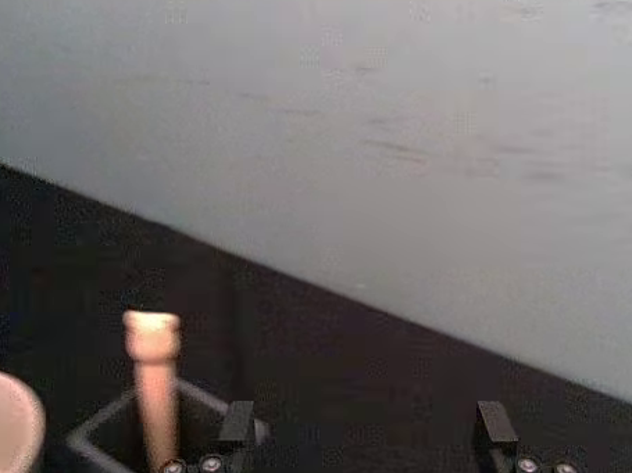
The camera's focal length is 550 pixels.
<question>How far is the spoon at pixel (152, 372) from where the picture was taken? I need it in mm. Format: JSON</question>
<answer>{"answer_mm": 238}</answer>
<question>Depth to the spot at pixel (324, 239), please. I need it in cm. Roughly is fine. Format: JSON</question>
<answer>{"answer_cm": 54}</answer>
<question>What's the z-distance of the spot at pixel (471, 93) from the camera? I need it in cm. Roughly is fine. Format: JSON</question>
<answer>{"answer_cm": 41}</answer>
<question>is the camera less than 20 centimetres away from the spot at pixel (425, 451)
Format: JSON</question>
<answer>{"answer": false}</answer>
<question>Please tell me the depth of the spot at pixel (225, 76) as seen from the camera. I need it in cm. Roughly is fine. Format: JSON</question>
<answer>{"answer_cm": 53}</answer>
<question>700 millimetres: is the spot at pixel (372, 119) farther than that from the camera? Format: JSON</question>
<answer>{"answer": false}</answer>
